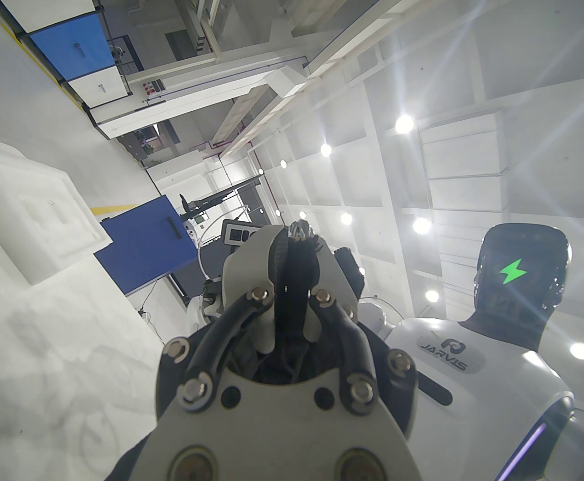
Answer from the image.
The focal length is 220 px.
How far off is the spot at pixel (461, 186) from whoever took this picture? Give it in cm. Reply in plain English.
Along the camera's viewing axis, the spot at pixel (461, 186) is 285.0 cm out.
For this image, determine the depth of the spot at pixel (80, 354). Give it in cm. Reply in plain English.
The spot at pixel (80, 354) is at a depth of 30.7 cm.
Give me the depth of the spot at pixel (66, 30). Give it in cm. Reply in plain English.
From the viewpoint of this photo, the spot at pixel (66, 30) is 224.7 cm away.
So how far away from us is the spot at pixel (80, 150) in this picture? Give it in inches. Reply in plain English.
Looking through the camera, the spot at pixel (80, 150) is about 107.4 in away.
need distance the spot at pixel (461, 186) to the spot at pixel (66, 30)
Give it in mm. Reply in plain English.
Measured in 3D, the distance from the spot at pixel (461, 186) to the spot at pixel (66, 30) is 5452 mm.
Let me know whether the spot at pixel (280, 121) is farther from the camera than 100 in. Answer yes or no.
yes
